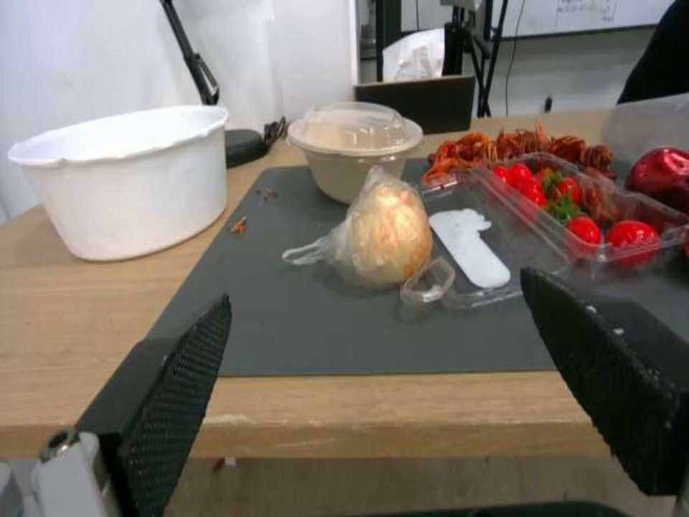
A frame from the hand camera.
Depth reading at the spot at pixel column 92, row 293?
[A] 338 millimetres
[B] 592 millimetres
[A]

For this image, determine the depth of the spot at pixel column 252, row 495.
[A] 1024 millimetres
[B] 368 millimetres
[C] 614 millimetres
[A]

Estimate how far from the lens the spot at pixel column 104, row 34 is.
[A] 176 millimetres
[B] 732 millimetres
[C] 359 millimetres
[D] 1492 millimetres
[B]

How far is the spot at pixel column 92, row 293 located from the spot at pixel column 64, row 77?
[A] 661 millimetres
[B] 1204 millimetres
[A]

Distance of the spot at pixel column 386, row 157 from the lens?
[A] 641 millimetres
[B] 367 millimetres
[B]

